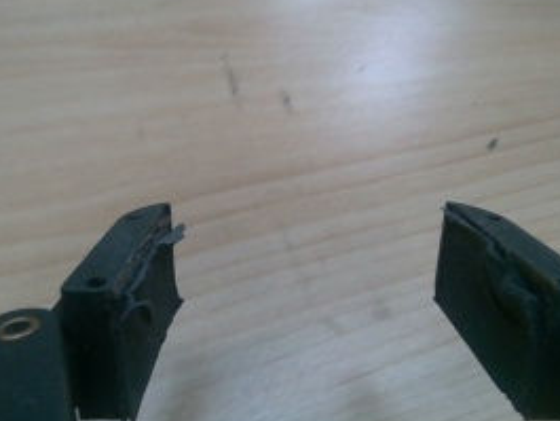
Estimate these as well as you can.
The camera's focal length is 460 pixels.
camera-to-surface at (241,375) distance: 13 cm
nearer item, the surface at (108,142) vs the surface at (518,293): The surface at (518,293)
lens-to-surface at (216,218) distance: 16 cm
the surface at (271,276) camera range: 15 cm
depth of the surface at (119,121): 18 cm
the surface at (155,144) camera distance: 18 cm
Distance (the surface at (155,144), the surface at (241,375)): 10 cm
